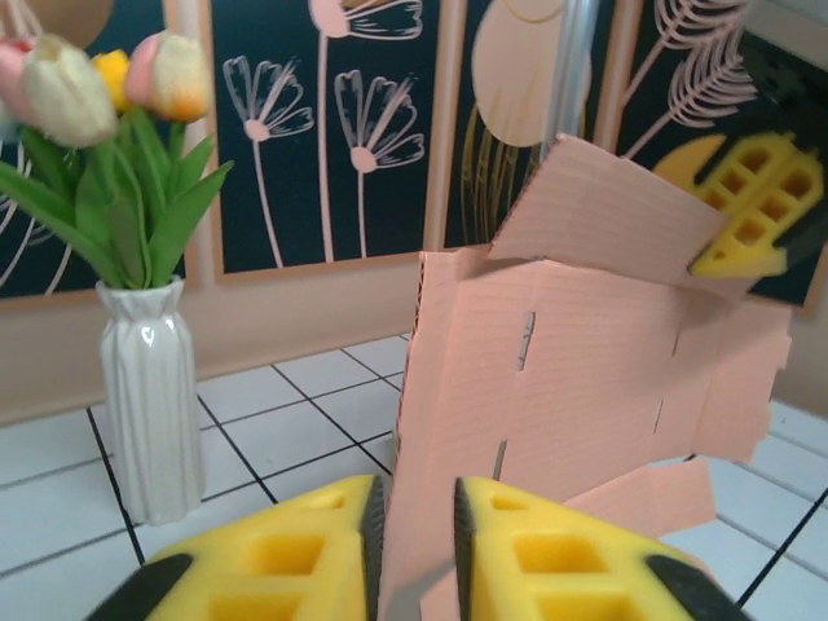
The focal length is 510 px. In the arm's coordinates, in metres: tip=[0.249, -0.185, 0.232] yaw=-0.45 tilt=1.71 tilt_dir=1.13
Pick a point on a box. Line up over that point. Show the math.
Box: pixel (582, 375)
Going straight down, the gripper lands: below the picture
Gap right in the picture: about 0.069 m
Gap up in the picture: about 0.109 m
Picture right, in the arm's axes = (cos(yaw), sin(yaw)) = (cos(-0.45), sin(-0.45)) = (0.900, -0.435)
Picture up, in the arm's axes = (-sin(yaw), cos(yaw)) = (0.435, 0.900)
Move = gap right * picture right + gap up * picture up = 0.069 * (0.900, -0.435) + 0.109 * (0.435, 0.900) = (0.110, 0.068) m
Goal = tip + move = (0.249, -0.185) + (0.110, 0.068) = (0.359, -0.117) m
Length of the move = sqrt(0.110^2 + 0.068^2) = 0.129 m
Lined up before the move (within 0.02 m)? 0.129 >= 0.02, so no
